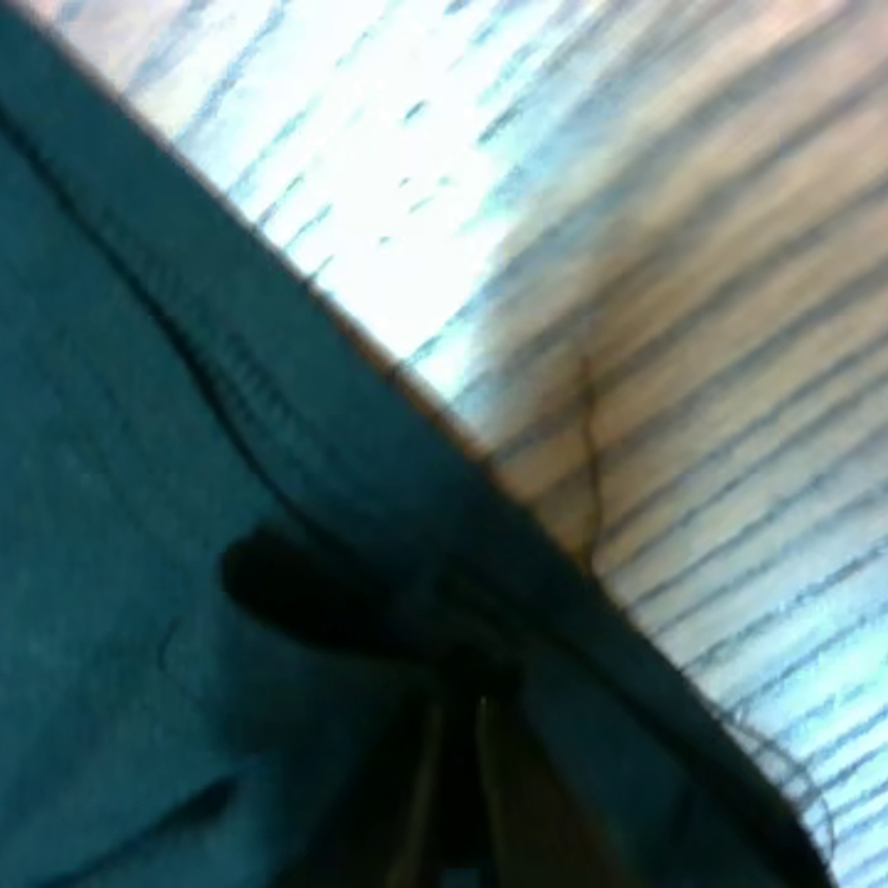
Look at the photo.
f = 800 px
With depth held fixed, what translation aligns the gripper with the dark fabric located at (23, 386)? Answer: 6.4 cm left / 3.0 cm up
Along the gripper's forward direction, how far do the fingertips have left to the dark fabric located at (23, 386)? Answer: 3.8 cm
